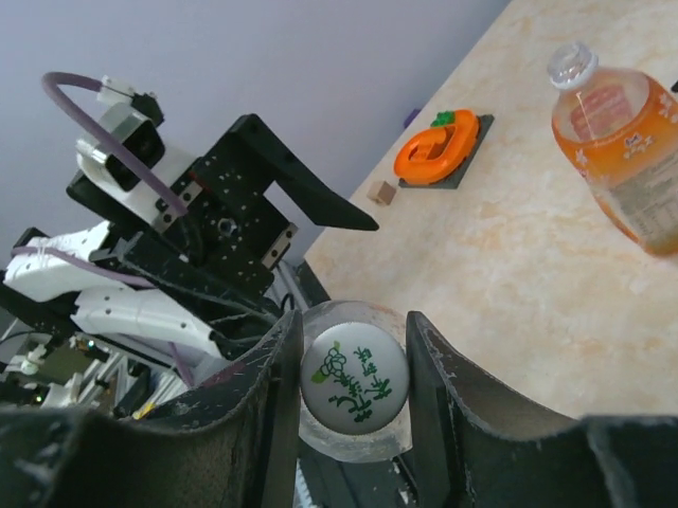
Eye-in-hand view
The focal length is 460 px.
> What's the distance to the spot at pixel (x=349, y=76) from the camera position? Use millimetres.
832 millimetres
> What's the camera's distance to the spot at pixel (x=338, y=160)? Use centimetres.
88.7 centimetres
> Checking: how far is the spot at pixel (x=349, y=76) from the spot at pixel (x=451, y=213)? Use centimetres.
36.7 centimetres
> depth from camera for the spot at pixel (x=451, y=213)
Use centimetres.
61.8 centimetres
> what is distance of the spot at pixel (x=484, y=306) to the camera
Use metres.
0.495 metres
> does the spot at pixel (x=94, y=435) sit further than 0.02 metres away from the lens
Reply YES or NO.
YES
